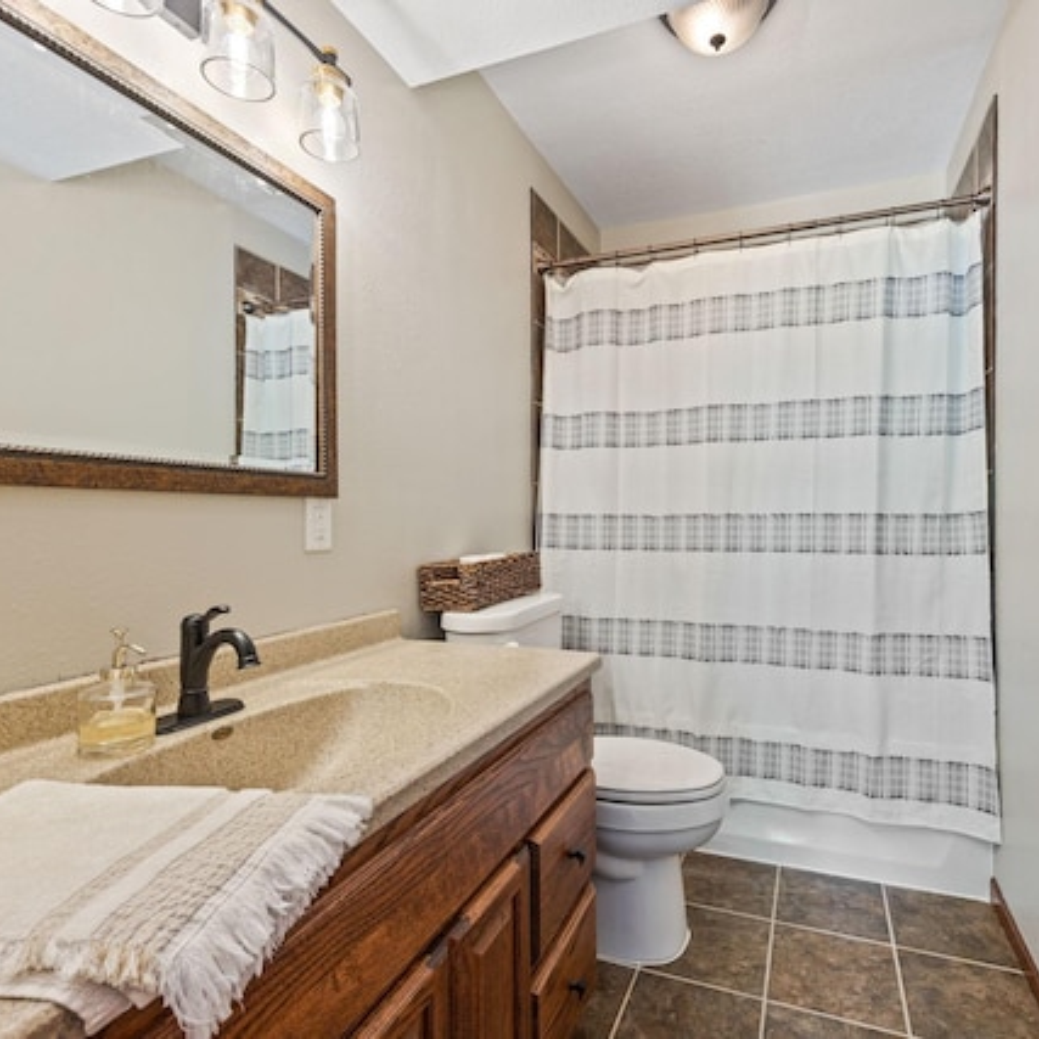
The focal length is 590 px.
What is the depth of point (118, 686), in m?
0.793
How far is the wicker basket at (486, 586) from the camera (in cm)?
154.7
